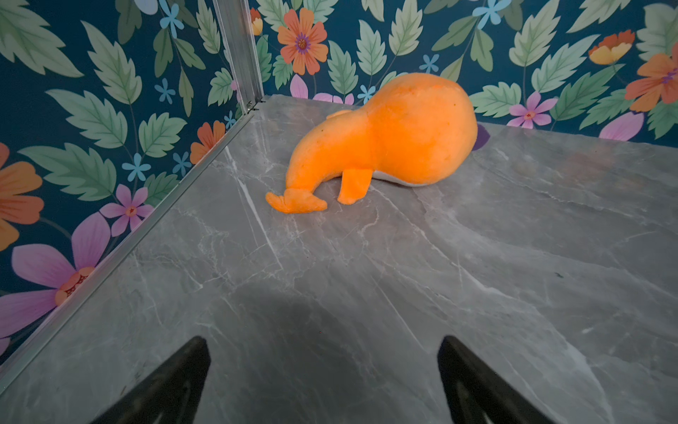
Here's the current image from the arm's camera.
Does the spot at [131, 158] sit beyond the 20 centimetres mark from the camera?
[A] No [B] Yes
-> B
Find the depth of the spot at [152, 213].
[A] 15.6 centimetres [B] 8.4 centimetres [C] 28.8 centimetres
-> C
camera to the spot at [531, 65] distance pls
[A] 9.0 centimetres [B] 17.0 centimetres [C] 31.8 centimetres
-> C
